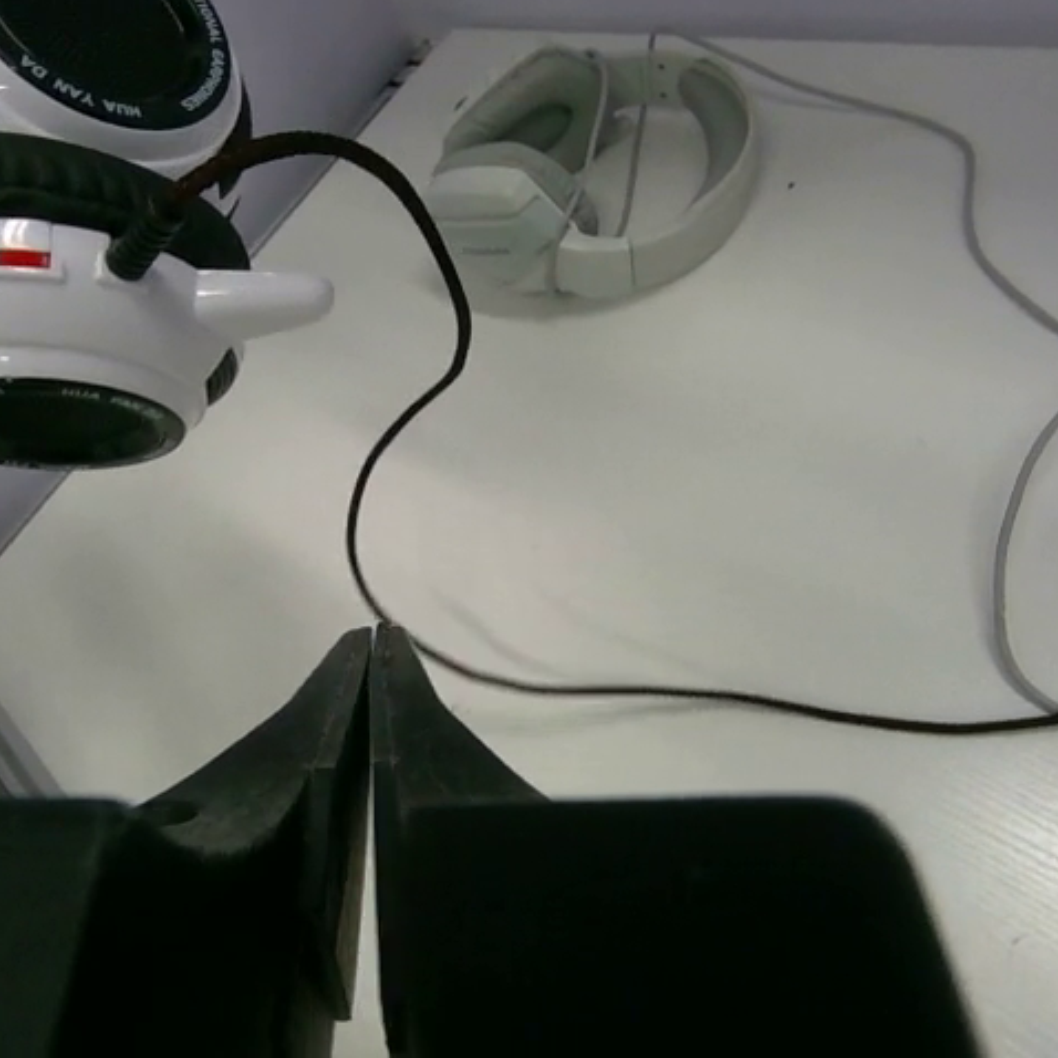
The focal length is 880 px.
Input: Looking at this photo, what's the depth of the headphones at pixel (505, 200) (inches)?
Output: 20.1
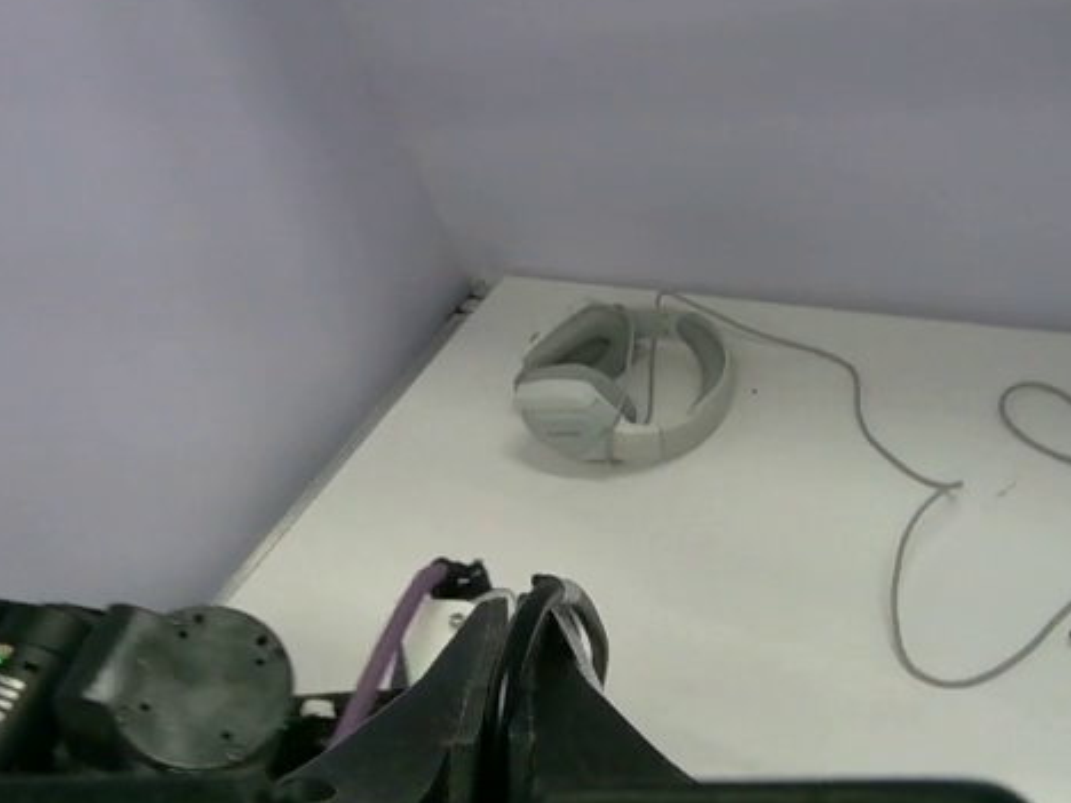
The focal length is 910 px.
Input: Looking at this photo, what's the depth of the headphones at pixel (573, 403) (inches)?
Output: 32.1
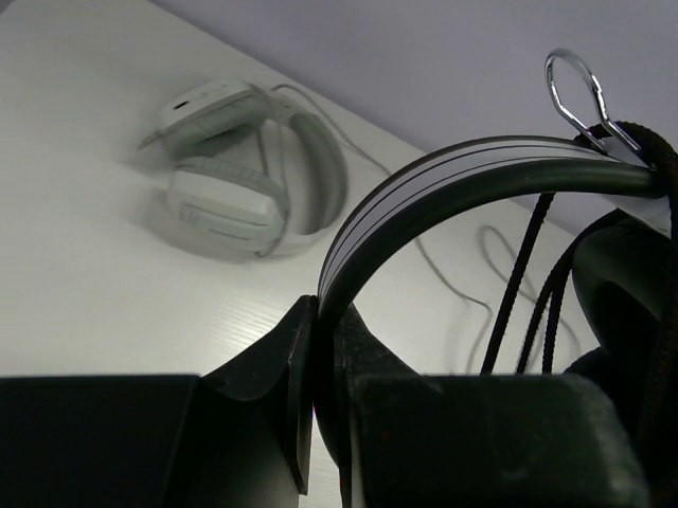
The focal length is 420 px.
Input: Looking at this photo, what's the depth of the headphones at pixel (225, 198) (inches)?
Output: 14.2
